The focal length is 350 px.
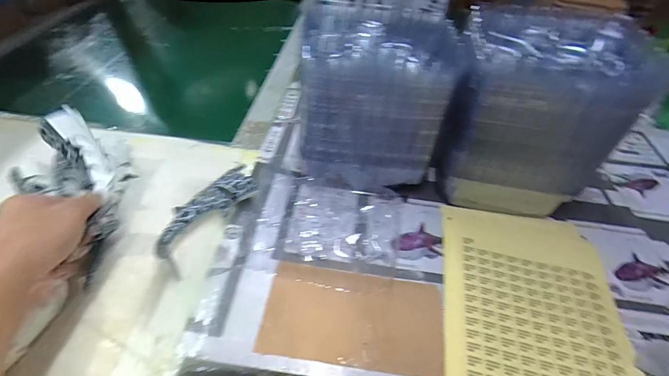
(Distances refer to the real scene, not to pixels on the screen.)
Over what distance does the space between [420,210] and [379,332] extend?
0.197m

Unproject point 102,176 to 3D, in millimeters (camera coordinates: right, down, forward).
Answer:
(-272, -13, 413)

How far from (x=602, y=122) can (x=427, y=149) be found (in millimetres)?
205

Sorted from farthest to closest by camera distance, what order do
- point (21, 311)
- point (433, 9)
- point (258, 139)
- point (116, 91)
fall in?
point (433, 9) > point (116, 91) > point (258, 139) > point (21, 311)

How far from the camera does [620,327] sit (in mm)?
425

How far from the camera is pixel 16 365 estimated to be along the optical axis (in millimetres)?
340

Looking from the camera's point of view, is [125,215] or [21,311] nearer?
[21,311]

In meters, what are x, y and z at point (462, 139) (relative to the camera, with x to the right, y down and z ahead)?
(0.173, -0.065, 0.468)

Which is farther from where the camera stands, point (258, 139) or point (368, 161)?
point (258, 139)

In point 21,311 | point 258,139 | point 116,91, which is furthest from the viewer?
point 116,91

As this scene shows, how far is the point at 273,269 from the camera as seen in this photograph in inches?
17.20

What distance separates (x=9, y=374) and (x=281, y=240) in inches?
11.41

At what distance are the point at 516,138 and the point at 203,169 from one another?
45.6 cm

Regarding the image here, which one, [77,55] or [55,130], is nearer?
[55,130]

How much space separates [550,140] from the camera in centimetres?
44.3

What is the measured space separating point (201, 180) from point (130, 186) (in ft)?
0.319

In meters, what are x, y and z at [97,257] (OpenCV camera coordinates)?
(-0.290, 0.085, 0.433)

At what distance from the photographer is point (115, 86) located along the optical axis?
759mm

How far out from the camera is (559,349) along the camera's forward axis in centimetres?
39.9

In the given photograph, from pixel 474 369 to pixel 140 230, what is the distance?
44.0 centimetres

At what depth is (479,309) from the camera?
16.81 inches

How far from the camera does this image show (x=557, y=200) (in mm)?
515

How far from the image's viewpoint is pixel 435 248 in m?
0.490
